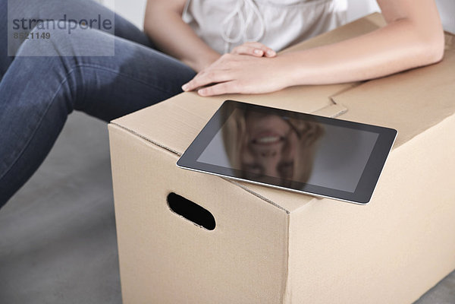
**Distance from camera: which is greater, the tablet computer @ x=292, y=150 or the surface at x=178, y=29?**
surface at x=178, y=29

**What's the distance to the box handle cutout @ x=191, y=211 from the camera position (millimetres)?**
1155

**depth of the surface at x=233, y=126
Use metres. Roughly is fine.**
1.09

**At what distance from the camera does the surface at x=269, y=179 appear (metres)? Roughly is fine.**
1.01

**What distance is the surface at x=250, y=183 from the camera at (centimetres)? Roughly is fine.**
102

